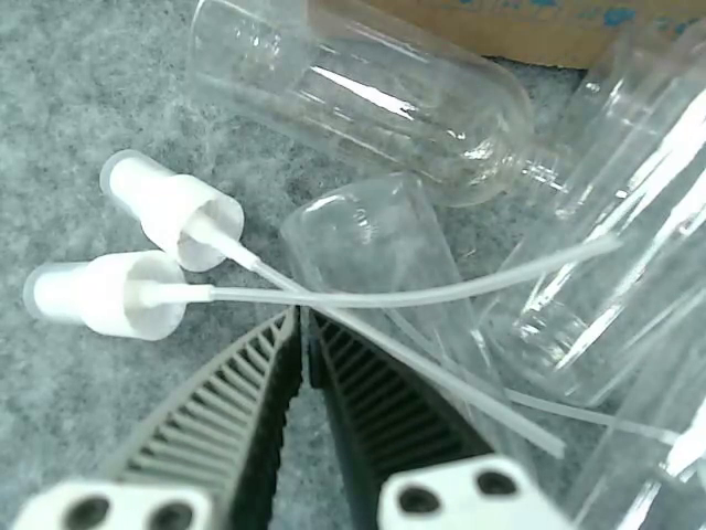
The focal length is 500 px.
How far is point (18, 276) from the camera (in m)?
0.169
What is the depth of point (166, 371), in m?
0.161
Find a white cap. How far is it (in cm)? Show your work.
Position in the image: (160, 198)
Endpoints: (147, 235), (190, 175)
Size in the image = √((190 − 147)² + (235 − 175)²) = 74 px
Real size ≈ 2.2 cm
Depth = focal length × real size / size in the image = 500 × 2.2 / 74 = 14.9 cm
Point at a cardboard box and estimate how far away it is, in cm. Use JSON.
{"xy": [537, 32], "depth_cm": 16.4}
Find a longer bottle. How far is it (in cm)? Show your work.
Position in the image: (439, 115)
Endpoints: (347, 160), (409, 27)
Size in the image = √((409 − 347)² + (160 − 27)²) = 147 px
Real size ≈ 5.0 cm
Depth = focal length × real size / size in the image = 500 × 5.0 / 147 = 17.0 cm
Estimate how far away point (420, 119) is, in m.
0.164
